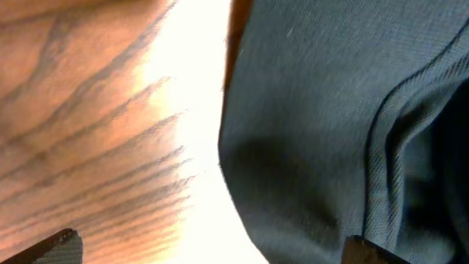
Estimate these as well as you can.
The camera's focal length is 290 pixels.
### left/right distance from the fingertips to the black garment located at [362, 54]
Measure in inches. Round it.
right by 2

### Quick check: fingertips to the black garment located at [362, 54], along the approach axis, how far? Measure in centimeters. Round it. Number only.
3

